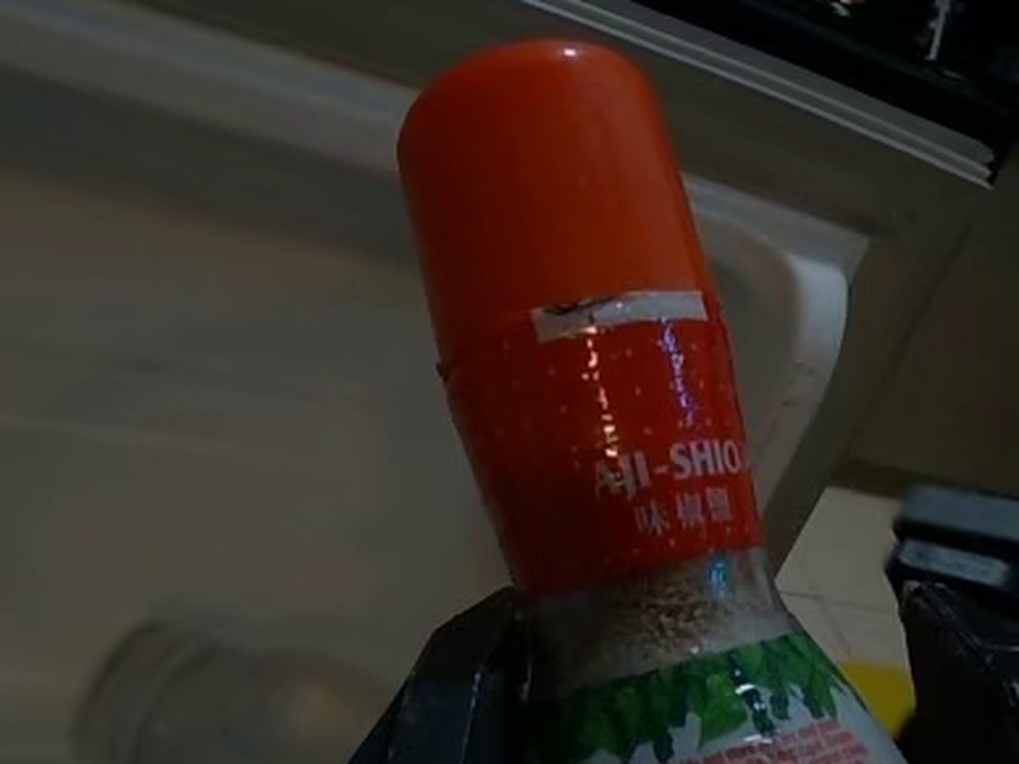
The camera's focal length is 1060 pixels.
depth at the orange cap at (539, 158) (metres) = 0.09
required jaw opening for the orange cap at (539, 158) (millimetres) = 24
